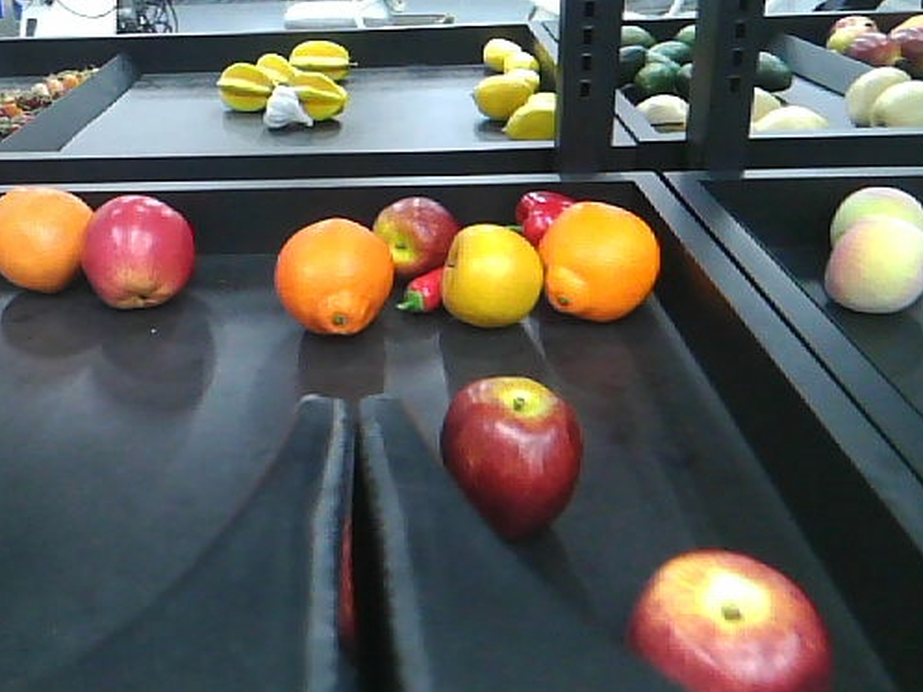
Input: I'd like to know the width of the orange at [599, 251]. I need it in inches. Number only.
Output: 3.4
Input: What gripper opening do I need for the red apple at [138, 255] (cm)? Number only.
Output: 9.2
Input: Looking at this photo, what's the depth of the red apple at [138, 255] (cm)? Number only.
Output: 77.1
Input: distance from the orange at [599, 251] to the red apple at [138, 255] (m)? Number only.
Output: 0.374
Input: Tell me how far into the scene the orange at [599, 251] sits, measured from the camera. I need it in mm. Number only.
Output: 692
